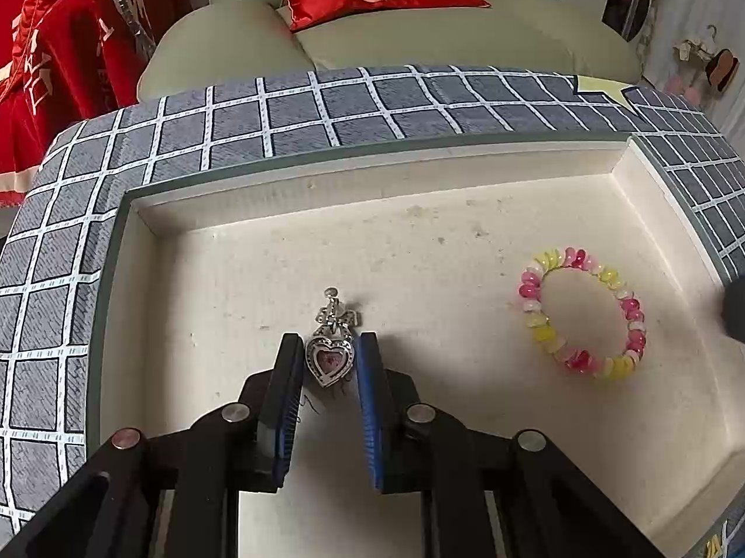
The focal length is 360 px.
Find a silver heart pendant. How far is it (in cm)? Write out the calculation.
Position in the image: (328, 354)
Endpoints: (329, 337), (329, 386)
Size in pixels = 386 - 337 = 49 px
Physical size ≈ 1.8 cm
Depth = focal length · physical size / size in pixels = 360 · 1.8 / 49 = 13.2 cm
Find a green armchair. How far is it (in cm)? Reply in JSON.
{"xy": [497, 35], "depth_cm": 50.0}
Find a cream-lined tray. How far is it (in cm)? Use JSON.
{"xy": [422, 238], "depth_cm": 16.0}
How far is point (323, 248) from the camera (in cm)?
15.9
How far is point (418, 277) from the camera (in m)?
0.149
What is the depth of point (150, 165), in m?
0.209
